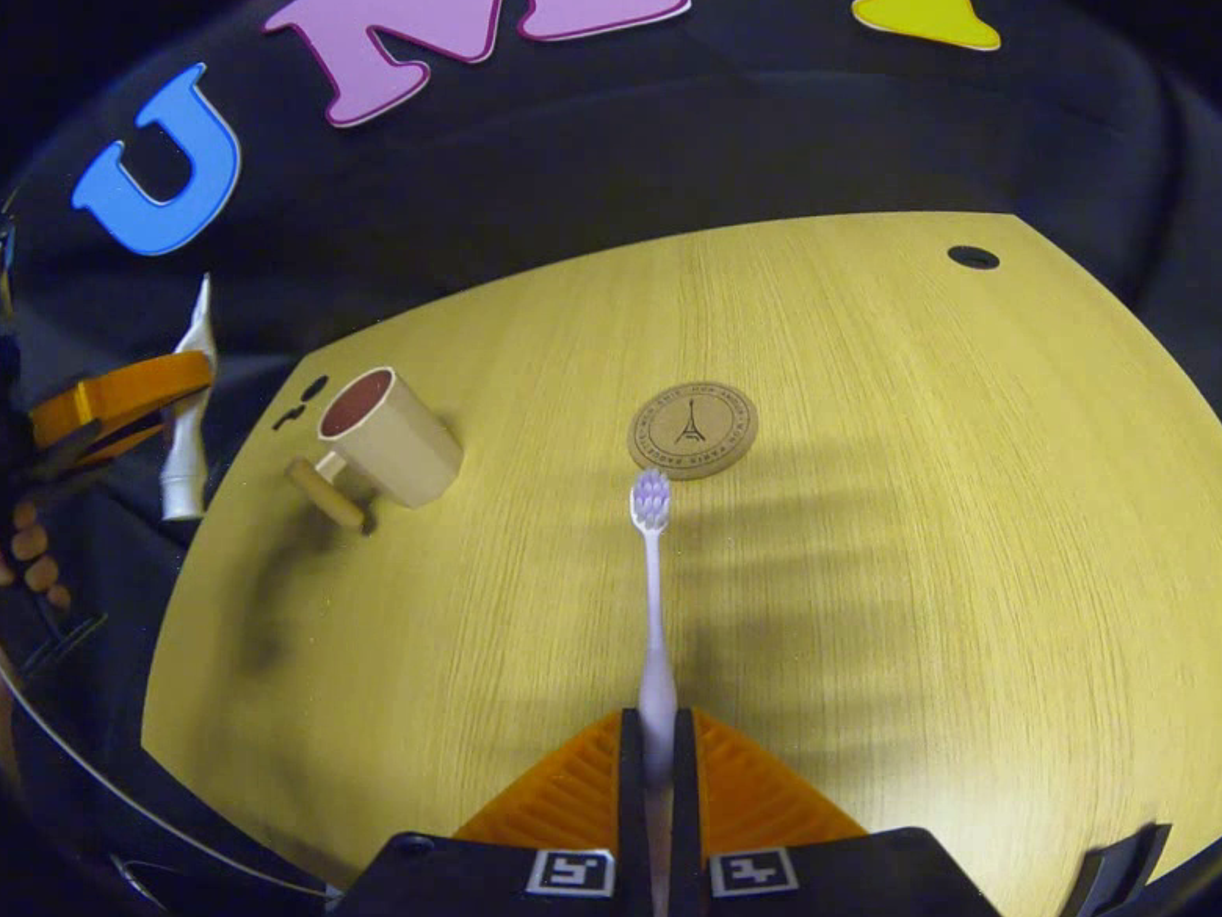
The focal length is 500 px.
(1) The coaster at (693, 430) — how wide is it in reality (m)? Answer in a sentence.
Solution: Edge to edge, the coaster at (693, 430) spans 0.092 meters.
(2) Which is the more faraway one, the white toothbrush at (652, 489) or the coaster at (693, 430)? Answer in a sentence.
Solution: Out of the white toothbrush at (652, 489) and the coaster at (693, 430), the one further from the camera is the coaster.
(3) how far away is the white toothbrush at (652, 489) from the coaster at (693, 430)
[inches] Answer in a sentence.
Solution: The straight-line distance between the coaster at (693, 430) and the white toothbrush at (652, 489) is 7.4 inches.
